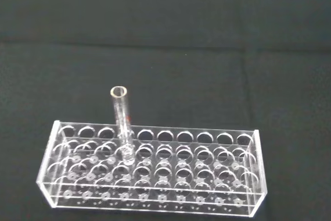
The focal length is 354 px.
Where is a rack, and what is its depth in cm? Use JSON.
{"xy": [151, 172], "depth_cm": 45.8}
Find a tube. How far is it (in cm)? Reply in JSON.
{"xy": [119, 122], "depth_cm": 40.1}
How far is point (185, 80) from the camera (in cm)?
58.0
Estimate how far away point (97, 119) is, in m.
0.530
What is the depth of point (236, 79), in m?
0.583
